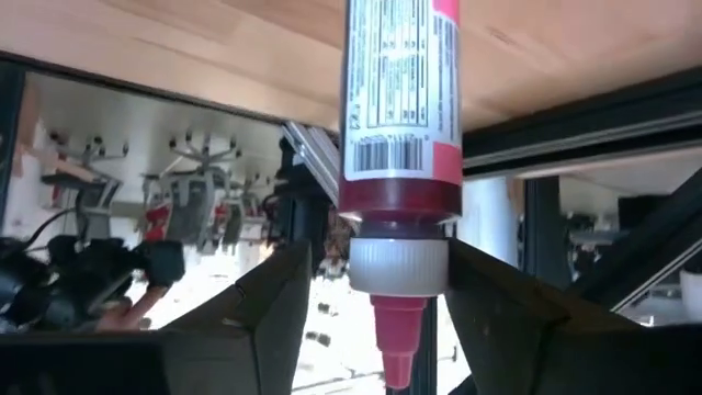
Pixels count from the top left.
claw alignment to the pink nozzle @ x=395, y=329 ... right 0.0 inches, down 0.3 inches
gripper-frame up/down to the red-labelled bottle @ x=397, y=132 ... up 1.6 inches
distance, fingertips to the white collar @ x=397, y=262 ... 0.8 inches
